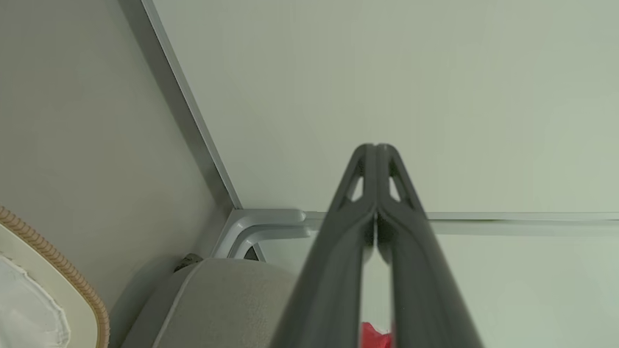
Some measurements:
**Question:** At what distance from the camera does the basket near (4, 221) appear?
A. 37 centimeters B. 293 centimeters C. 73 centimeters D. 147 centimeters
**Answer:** A. 37 centimeters

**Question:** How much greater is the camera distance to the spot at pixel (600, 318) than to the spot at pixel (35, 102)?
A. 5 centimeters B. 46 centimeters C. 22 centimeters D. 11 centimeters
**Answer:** B. 46 centimeters

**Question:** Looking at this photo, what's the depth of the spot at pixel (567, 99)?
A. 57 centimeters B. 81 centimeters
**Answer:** A. 57 centimeters

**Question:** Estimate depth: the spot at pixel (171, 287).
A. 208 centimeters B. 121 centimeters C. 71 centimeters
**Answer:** C. 71 centimeters

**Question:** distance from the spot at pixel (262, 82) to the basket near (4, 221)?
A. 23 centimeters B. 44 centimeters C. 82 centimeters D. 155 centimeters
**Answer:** B. 44 centimeters

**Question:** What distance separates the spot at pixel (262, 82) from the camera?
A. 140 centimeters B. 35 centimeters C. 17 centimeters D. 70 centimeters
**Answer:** D. 70 centimeters

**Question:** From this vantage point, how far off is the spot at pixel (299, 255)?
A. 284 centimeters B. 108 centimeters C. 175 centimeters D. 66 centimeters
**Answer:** B. 108 centimeters

